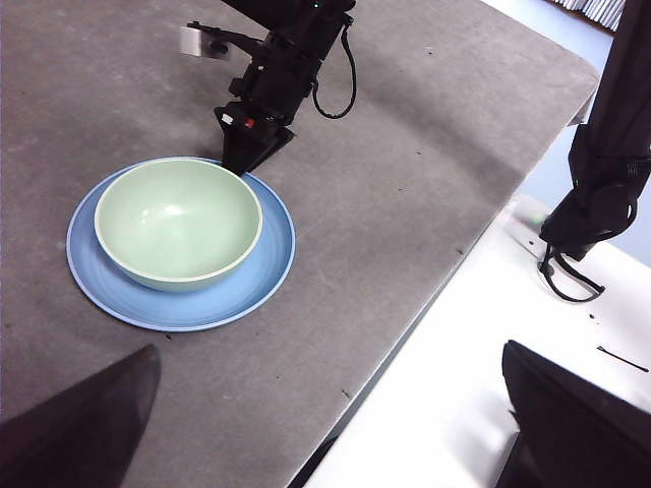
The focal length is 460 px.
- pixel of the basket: not in the image
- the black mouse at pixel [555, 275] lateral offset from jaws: no black mouse in view
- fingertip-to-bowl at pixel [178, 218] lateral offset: 15.7 cm to the left
